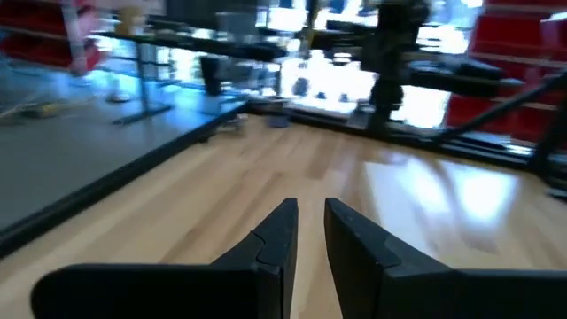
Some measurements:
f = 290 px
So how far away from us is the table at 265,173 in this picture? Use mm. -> 532
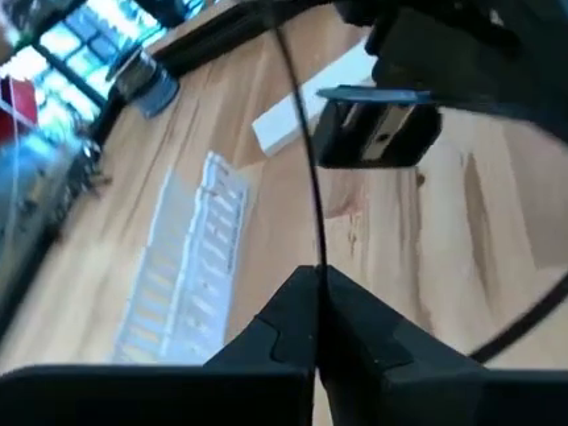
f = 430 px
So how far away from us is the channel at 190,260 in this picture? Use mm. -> 288
